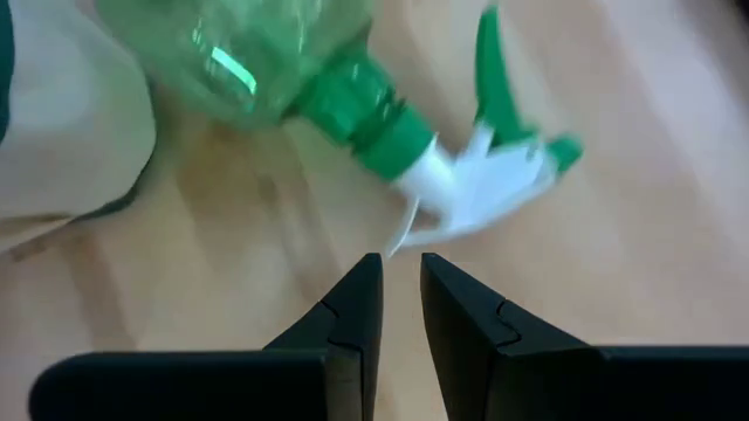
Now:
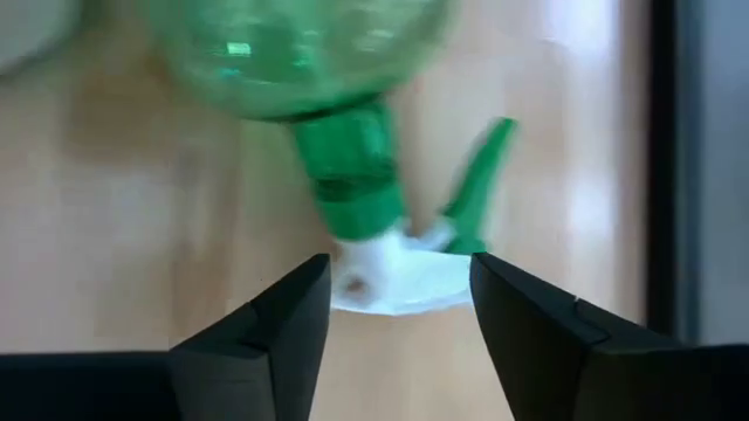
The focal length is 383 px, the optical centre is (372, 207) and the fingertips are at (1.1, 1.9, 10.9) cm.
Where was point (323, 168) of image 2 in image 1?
[344, 131]
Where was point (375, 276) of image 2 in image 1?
[436, 200]
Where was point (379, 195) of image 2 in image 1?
[396, 125]
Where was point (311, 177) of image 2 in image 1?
[344, 144]
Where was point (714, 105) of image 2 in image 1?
out of view
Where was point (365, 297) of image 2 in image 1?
[442, 225]
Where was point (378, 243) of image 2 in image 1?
[422, 169]
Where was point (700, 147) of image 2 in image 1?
out of view
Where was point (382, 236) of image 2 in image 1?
[422, 162]
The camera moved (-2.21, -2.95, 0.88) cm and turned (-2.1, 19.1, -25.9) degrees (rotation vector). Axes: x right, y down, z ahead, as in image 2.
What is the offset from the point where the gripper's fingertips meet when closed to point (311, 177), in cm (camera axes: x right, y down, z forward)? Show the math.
Match in image 1: (344, 144)
Lens distortion: small
Corrected for the turn = (344, 144) rotated by (2.1, -19.1, 25.9) degrees = (249, 89)
Disparity in y = 89 − 177 = -88 px
Pixels from centre = 89 − 207 = -118 px
Depth = (focal length × move down − pixels from centre × move ahead) ÷ disparity = (383 × (-2.95) − (-118) × 0.88) ÷ (-88) = (-1129.85 − (-103.84)) ÷ (-88) = -1026.01 ÷ (-88) = 11.7 cm
Right of the camera = (x − centre x) × depth ÷ focal length = (311 − 372) × 11.7 ÷ 383 = -1.9 cm
Down from the camera = (y − centre y) × depth ÷ focal length = (177 − 207) × 11.7 ÷ 383 = -0.9 cm
Offset = (right, down, depth) − fingertips = (-1.9, -0.9, 11.7) − (1.1, 1.9, 10.9) = (-3.0, -2.8, 0.8) cm
Between the fingers? no
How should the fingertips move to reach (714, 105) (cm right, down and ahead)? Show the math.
Match in image 1: out of view, so can't triangulate
Depth ≈ 22.2 cm
Right of the camera ≈ 20.1 cm
Down from the camera ≈ -6.0 cm
Offset = (right, down, depth) − fingertips = (20.1, -6.0, 22.2) − (1.1, 1.9, 10.9) = (19.0, -7.9, 11.3) cm
Between the fingers? no
